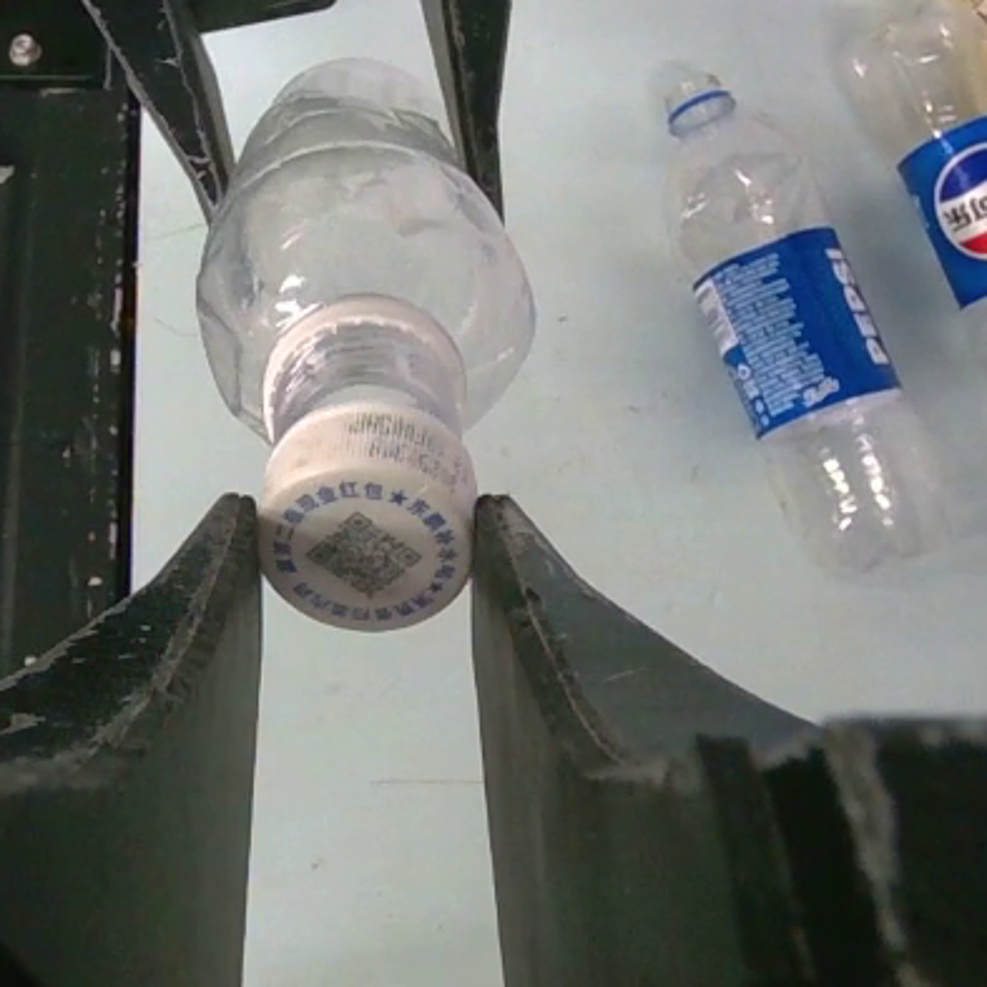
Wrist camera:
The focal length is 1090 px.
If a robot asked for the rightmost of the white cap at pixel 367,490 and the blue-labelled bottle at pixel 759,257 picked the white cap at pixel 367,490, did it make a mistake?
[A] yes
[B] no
A
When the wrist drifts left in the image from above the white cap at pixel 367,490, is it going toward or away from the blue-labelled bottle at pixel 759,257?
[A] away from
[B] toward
A
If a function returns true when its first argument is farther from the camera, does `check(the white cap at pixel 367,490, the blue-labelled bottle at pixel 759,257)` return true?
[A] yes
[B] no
B
